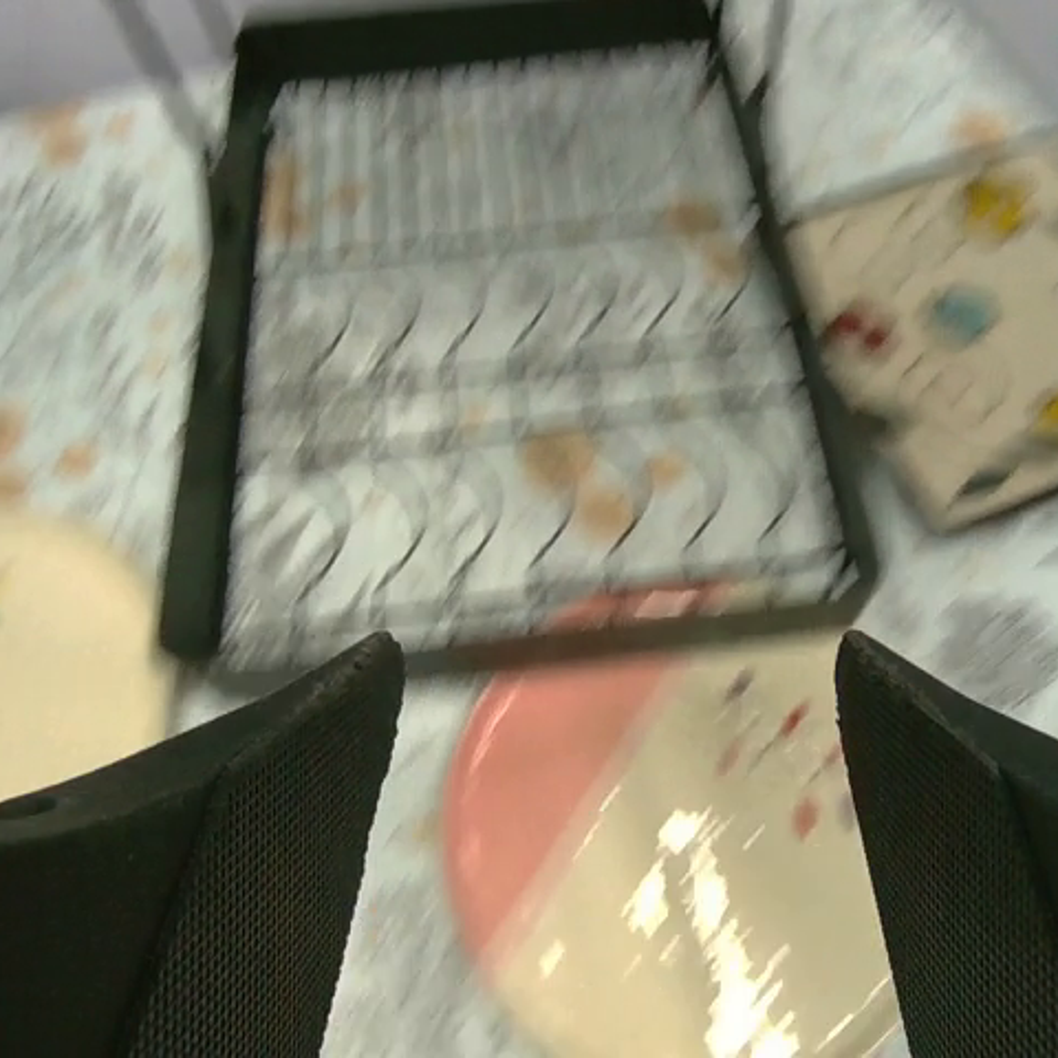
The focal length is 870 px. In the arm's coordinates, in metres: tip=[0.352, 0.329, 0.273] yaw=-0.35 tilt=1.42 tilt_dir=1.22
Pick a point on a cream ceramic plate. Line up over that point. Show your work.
Cream ceramic plate: pixel (42, 684)
Spot straight below the gripper: (607, 888)
Offset right in the picture ≈ -0.261 m
Offset up in the picture ≈ 0.087 m
Picture right, in the arm's axes = (cos(yaw), sin(yaw)) = (cos(-0.35), sin(-0.35)) = (0.939, -0.343)
Picture up, in the arm's axes = (-sin(yaw), cos(yaw)) = (0.343, 0.939)
Move = offset right · picture right + offset up · picture up = -0.261 · (0.939, -0.343) + 0.087 · (0.343, 0.939) = (-0.215, 0.171) m
Goal = tip + move = (0.352, 0.329) + (-0.215, 0.171) = (0.137, 0.500) m
Distance to move = √((-0.215)² + 0.171²) = 0.275 m
Lined up to begin with (within 0.02 m)? 0.275 ≥ 0.02, so no
